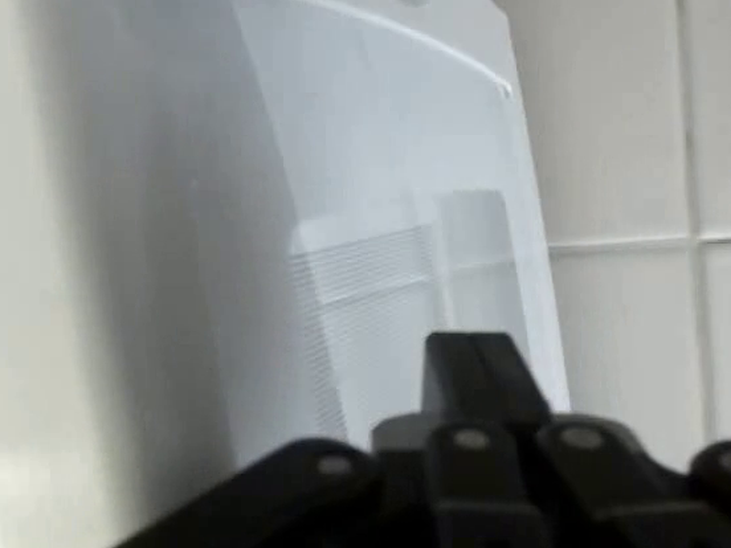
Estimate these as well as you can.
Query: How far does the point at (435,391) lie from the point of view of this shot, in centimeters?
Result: Somewhere near 15.3 centimeters.
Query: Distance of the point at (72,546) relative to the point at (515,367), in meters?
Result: Around 0.073 meters.
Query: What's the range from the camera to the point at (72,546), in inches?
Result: About 4.8 inches from the camera.
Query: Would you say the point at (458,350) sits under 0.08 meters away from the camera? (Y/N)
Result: N
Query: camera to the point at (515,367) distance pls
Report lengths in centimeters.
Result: Roughly 15.5 centimeters from the viewpoint.
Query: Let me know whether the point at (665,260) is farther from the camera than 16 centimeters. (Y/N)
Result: Y
